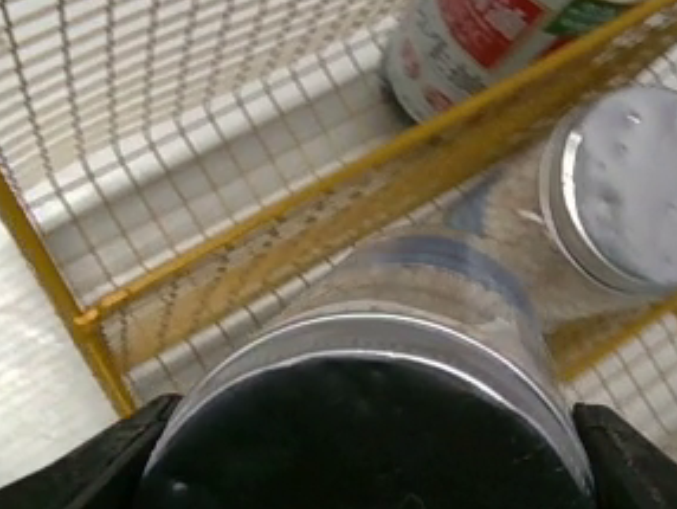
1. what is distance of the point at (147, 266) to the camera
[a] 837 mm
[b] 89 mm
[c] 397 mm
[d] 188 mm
[c]
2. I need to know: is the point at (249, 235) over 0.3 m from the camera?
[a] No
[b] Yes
[a]
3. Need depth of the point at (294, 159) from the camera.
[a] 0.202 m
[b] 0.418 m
[b]
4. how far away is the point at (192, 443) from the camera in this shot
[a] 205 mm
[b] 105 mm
[b]
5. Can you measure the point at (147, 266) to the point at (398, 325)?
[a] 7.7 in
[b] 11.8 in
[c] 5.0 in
[b]
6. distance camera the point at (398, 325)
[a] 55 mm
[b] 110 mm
[b]
